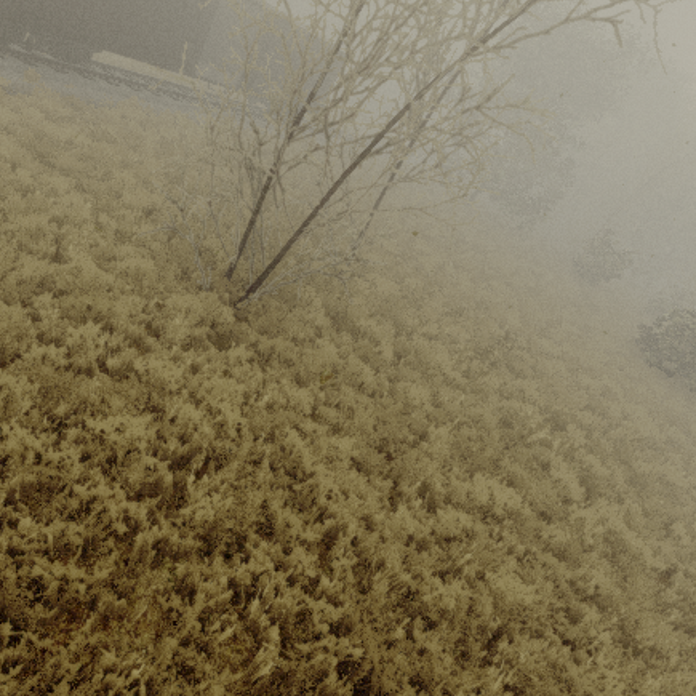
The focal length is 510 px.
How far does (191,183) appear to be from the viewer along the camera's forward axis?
12898 mm

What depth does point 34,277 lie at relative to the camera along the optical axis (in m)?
7.13

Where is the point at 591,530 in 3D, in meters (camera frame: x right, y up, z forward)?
(3.87, -2.83, 8.66)

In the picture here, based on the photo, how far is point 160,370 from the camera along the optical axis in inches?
262

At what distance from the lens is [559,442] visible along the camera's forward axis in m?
10.3

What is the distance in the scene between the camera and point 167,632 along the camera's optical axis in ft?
14.6

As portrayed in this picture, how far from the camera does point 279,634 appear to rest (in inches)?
211

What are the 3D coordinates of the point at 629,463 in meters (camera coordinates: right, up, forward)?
(6.05, -2.39, 11.54)

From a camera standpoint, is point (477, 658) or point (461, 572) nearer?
point (477, 658)

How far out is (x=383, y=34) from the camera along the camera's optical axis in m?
6.70

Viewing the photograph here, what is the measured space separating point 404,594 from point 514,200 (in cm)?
3069

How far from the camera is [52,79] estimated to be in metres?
15.0

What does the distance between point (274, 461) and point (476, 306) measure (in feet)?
37.4

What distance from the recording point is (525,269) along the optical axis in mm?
24255

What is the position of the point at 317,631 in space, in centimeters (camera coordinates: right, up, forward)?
(-29, -258, 509)

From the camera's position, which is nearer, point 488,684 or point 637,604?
point 488,684

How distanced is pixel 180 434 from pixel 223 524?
1.25 metres

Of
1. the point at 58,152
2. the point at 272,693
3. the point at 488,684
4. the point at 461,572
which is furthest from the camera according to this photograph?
the point at 58,152

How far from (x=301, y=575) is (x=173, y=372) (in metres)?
2.92

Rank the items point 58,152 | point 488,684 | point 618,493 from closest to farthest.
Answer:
point 488,684 → point 618,493 → point 58,152

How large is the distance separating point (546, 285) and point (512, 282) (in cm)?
382

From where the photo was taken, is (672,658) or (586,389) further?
(586,389)
